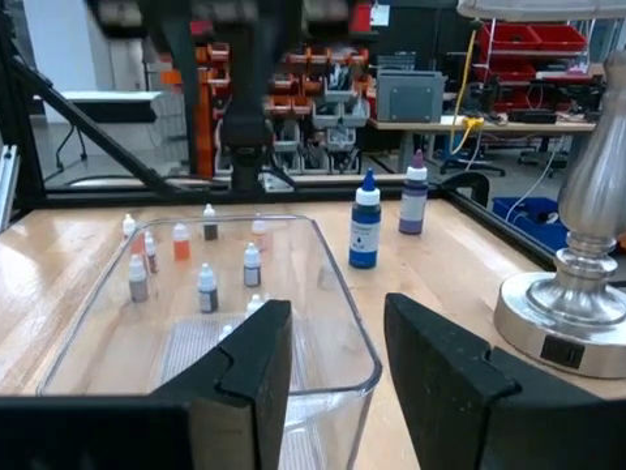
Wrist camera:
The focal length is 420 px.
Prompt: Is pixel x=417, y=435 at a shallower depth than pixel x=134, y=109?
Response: yes

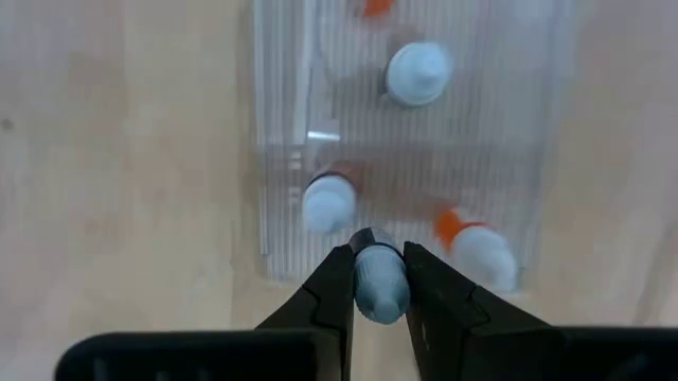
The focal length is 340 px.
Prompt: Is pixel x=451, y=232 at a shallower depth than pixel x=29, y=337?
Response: yes

